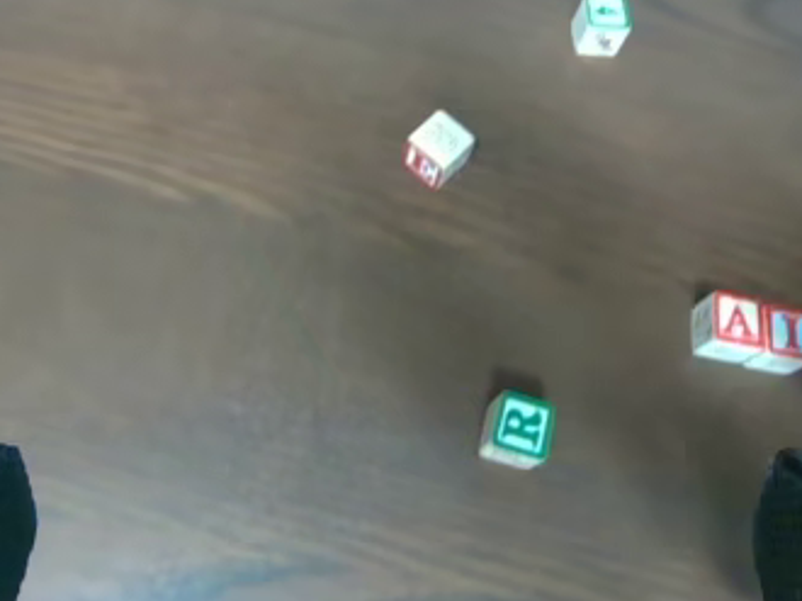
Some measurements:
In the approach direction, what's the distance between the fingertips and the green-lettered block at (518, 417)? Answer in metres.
0.248 metres

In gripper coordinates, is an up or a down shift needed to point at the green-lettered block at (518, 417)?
down

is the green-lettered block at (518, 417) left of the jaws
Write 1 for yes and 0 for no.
0

